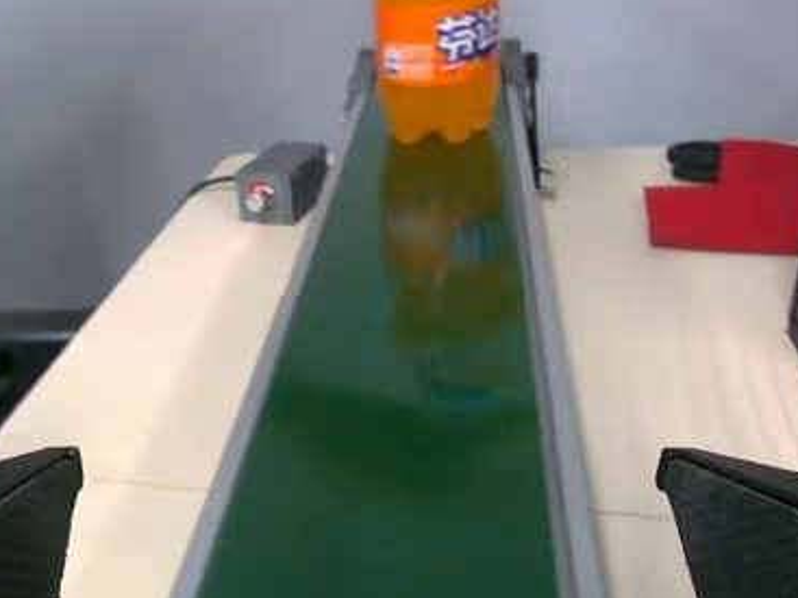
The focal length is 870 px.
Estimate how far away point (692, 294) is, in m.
0.421
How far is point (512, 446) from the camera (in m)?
0.224
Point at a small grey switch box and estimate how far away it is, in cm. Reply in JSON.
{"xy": [279, 181], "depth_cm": 55.1}
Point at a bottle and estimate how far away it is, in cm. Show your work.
Location: (440, 9)
Edge pixels: (375, 9), (499, 9)
Apparent span = 499 - 375 = 124 px
True span ≈ 6.1 cm
Distance = focal length × true span / apparent span = 870 × 6.1 / 124 = 42.8 cm
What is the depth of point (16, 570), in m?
0.081
